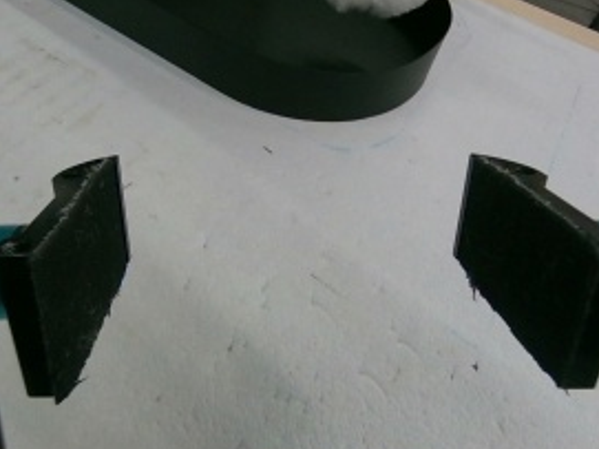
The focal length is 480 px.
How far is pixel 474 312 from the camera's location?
19.0 cm

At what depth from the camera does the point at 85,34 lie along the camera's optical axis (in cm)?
24.4

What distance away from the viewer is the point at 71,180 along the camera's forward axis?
8.9cm

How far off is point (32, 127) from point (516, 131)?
239 mm

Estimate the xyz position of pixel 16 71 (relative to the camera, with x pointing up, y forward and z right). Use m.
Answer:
(0.074, 0.219, -0.137)

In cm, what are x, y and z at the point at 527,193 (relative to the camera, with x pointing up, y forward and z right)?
(0.6, 9.1, 4.1)

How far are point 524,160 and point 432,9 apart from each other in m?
0.104

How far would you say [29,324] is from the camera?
6.9cm

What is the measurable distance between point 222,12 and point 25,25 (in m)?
0.109

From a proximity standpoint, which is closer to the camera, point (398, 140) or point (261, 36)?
point (398, 140)

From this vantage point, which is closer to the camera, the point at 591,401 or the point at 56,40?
the point at 591,401

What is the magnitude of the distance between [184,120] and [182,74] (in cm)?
3.4

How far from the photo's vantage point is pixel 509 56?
307 mm

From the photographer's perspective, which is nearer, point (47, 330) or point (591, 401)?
point (47, 330)

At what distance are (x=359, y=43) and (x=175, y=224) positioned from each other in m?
0.167

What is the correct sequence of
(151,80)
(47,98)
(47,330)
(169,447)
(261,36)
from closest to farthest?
(47,330), (169,447), (47,98), (151,80), (261,36)

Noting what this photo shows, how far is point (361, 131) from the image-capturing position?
0.239m

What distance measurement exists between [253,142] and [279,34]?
0.092m

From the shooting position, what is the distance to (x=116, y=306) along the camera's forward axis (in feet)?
0.530

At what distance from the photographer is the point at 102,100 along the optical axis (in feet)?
0.717

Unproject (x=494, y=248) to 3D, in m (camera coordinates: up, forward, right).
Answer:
(-0.005, 0.101, 0.039)

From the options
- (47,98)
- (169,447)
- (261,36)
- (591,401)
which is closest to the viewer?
(169,447)

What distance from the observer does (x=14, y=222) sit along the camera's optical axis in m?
0.172
